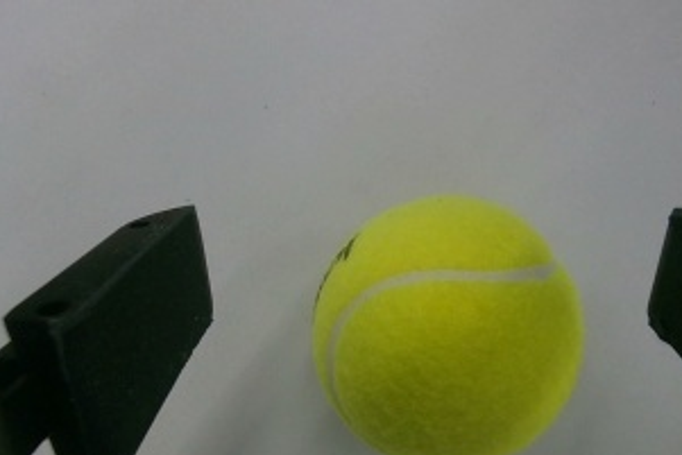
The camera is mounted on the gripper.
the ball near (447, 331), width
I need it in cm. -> 5.8 centimetres, roughly.
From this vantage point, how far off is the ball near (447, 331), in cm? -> It's roughly 9.4 centimetres from the lens.
